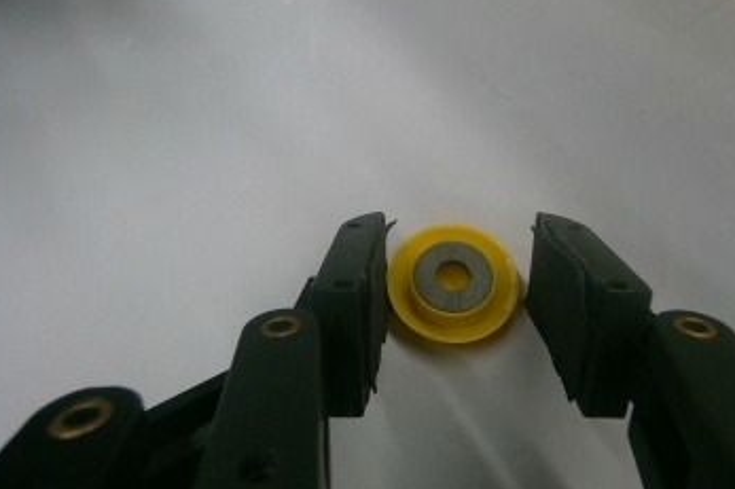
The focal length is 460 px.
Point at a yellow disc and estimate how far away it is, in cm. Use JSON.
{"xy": [462, 327], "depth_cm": 9.9}
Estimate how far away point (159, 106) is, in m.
0.139
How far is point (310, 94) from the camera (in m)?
0.142
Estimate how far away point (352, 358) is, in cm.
6.4
